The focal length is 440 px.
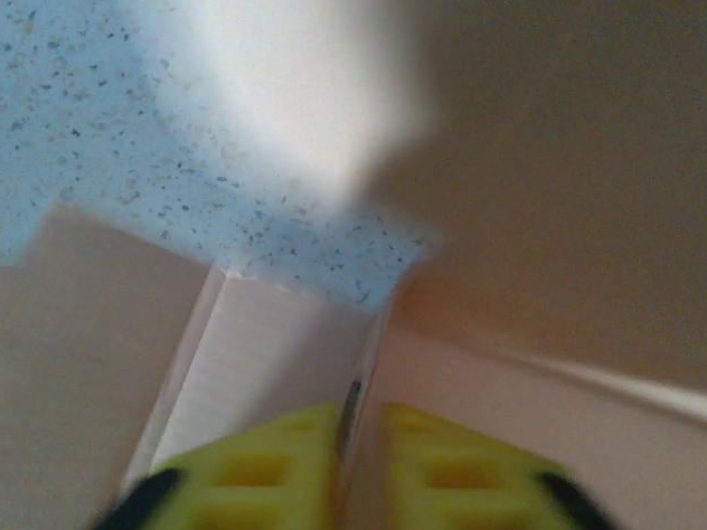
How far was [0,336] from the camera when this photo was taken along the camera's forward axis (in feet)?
0.38

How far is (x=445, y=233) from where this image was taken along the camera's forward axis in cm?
13.9

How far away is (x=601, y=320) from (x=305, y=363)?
0.328 feet

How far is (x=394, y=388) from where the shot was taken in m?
0.13

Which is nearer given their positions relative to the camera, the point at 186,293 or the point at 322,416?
the point at 322,416

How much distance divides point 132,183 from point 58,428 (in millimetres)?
70

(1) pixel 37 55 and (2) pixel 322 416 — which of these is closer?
(2) pixel 322 416

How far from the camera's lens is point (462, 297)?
141 mm

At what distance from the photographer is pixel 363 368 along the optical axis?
0.12 m

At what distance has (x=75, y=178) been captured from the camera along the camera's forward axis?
0.425 ft

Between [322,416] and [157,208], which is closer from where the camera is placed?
[322,416]

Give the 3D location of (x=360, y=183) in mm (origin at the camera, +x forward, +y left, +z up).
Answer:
(139, -2, 26)

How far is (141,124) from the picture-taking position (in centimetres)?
13.7

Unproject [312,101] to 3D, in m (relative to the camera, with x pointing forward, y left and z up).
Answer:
(0.145, 0.014, 0.055)

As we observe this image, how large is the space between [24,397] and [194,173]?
76mm

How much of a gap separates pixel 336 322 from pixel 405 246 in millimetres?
32

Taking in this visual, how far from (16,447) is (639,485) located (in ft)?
0.56

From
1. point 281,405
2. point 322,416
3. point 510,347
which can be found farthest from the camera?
point 510,347

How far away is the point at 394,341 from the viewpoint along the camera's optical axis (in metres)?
0.13

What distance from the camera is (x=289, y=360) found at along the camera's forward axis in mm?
122

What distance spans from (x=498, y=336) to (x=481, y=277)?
0.064ft

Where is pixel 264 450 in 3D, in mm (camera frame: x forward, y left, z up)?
(70, 14, -30)

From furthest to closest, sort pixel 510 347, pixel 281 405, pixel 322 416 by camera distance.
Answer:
pixel 510 347 → pixel 281 405 → pixel 322 416
